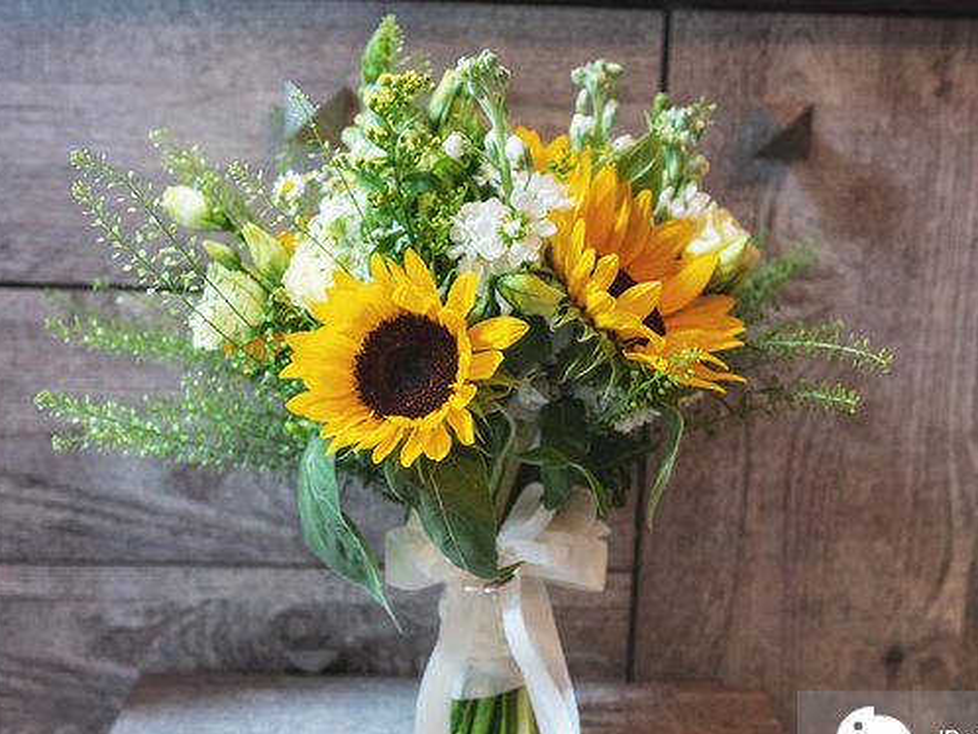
Q: Please report the distance between the lens and the sunflower at (397, 362). Use millimeters. Digits only.
A: 604
Q: would the sunflower at (397, 362) be more than 230 mm across
Return a boolean.
A: False
Q: Estimate depth: the green leaf at (334, 524). Use millimeters. Digits only.
A: 645
